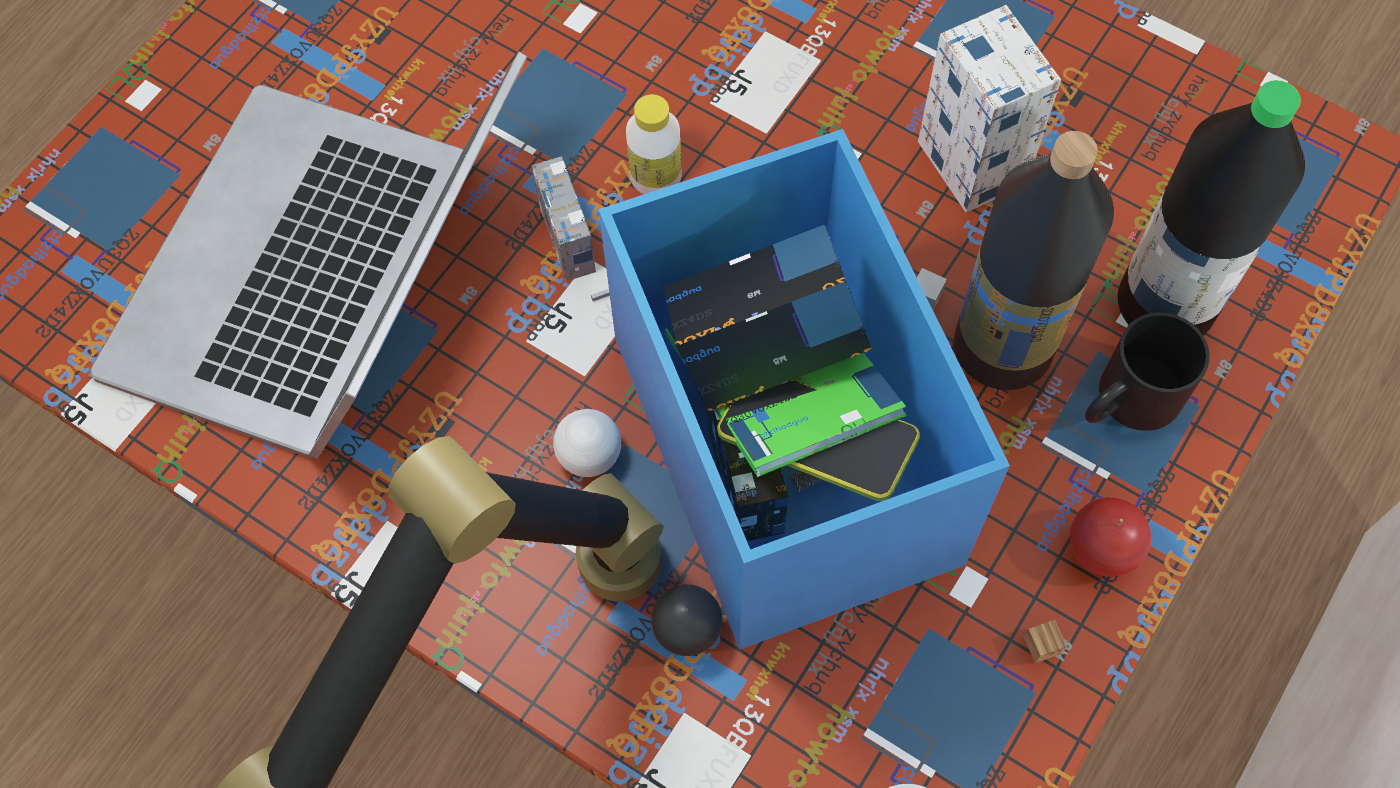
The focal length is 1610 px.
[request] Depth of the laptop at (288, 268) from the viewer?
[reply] 4.7 ft
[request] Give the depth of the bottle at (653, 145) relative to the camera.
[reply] 4.6 ft
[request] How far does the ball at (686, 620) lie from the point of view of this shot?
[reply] 4.1 ft
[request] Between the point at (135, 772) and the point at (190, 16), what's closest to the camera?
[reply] The point at (190, 16)
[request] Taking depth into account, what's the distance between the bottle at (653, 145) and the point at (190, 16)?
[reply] 1.7 ft
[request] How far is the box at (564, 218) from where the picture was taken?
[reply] 4.6 ft
